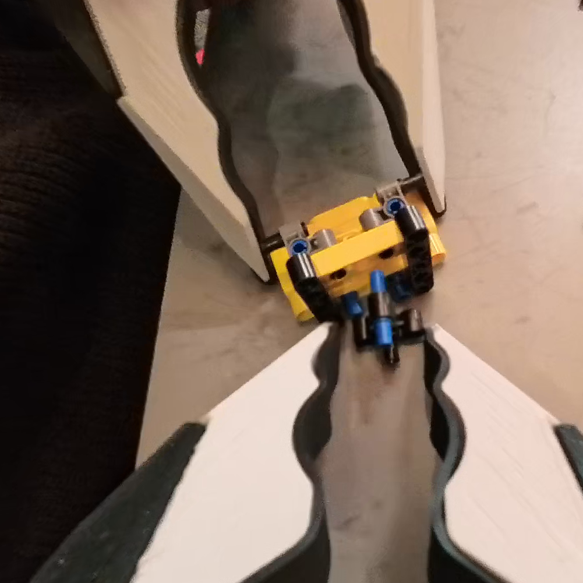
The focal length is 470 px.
the point at (205, 505)/the point at (171, 166) closer to camera ... point at (205, 505)
sensor-to-point at (301, 565) distance (inches) ... 2.5
spatial distance the point at (40, 459) to the point at (205, 505) (inches) ... 5.9
the point at (40, 459) vs the point at (287, 565) nearer ... point at (287, 565)
depth at the point at (257, 180) (inches) ... 7.8
the point at (18, 352) camera distance (inches) ... 7.3
